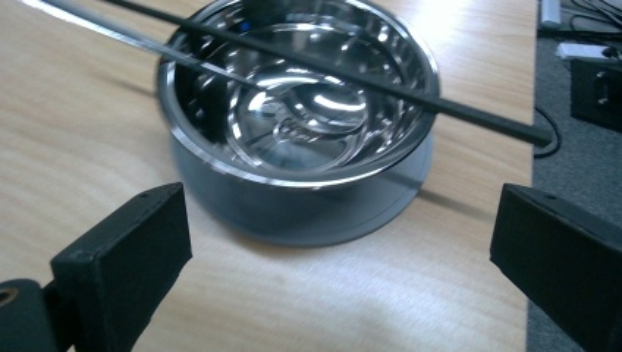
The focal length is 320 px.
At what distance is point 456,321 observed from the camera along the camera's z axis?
148mm

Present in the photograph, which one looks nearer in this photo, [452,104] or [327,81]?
[452,104]

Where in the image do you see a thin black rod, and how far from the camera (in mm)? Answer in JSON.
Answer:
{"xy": [352, 72], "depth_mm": 149}

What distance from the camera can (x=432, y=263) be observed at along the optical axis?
0.531 feet

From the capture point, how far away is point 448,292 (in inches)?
6.09

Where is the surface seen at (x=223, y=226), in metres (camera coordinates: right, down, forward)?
(-0.045, 0.027, 0.166)

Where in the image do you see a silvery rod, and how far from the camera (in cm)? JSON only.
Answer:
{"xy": [147, 44], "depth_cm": 14.6}

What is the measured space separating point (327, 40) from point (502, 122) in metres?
0.113

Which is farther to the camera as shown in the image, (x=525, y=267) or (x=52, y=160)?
(x=52, y=160)

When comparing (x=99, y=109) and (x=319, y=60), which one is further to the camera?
(x=99, y=109)

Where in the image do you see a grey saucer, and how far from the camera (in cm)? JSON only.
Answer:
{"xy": [399, 198], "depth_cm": 17.5}

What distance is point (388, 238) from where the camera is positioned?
0.548 feet

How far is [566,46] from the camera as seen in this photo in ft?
4.049

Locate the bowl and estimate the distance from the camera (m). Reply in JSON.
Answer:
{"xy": [301, 110], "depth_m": 0.187}

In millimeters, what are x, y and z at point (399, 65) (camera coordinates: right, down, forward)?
(49, -61, 176)

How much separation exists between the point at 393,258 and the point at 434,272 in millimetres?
21

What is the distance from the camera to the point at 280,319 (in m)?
0.145

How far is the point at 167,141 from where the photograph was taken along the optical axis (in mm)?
190

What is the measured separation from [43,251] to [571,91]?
1.481m

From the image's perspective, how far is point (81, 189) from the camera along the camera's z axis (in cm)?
17.1

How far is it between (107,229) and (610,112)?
1479mm
